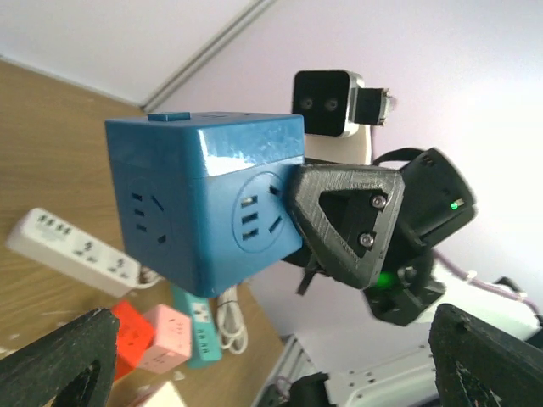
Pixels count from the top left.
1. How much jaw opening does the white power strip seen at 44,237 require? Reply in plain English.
Roughly 5.6 cm.
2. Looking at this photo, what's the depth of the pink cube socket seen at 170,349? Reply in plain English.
Close to 41.4 cm.
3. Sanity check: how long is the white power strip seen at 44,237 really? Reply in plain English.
It measures roughly 16.4 cm.
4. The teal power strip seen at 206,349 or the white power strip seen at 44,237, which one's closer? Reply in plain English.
That would be the white power strip.
